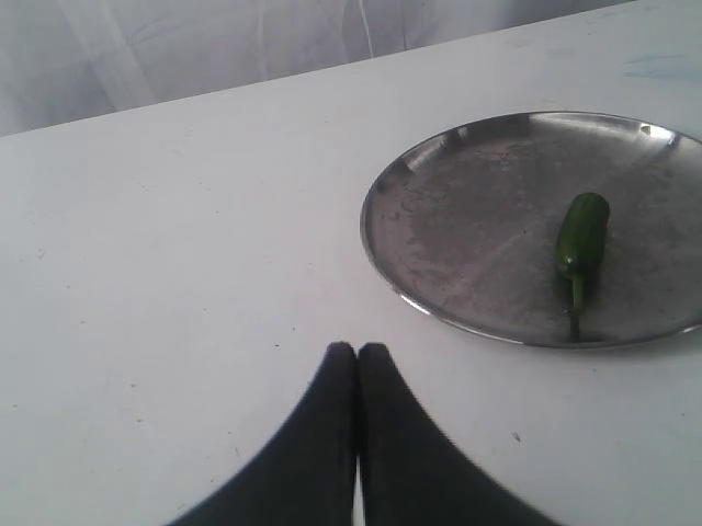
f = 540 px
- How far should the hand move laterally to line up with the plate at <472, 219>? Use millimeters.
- 86 mm right
